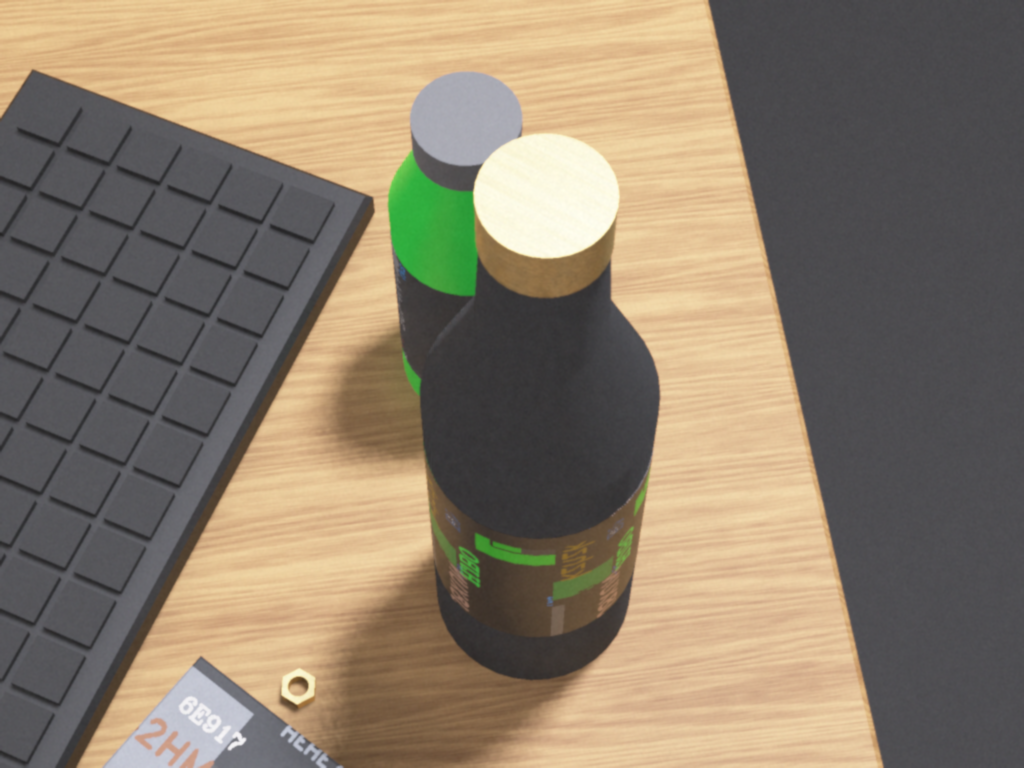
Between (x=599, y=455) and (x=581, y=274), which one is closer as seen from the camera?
(x=581, y=274)

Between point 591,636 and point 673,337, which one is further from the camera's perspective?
point 673,337

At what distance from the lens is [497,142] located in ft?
1.747

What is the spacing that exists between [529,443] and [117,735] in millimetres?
200

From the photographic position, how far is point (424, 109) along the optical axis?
1.762 feet

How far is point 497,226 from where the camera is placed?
414 mm

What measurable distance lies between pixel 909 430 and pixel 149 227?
93.2 centimetres

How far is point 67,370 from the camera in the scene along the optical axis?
638 millimetres

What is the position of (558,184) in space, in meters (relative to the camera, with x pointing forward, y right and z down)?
(0.418, 0.010, -0.041)

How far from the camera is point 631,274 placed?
2.210 feet

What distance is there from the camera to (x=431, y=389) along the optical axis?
0.491m

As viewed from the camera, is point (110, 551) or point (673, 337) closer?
point (110, 551)

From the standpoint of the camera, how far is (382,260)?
676 mm

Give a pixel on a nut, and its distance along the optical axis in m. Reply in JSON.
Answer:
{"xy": [296, 678], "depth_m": 0.608}

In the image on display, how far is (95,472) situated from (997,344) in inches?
40.58

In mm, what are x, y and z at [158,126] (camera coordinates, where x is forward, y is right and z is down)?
(683, -120, -87)

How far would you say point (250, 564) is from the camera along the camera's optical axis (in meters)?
0.628

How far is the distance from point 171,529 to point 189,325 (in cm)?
6.9
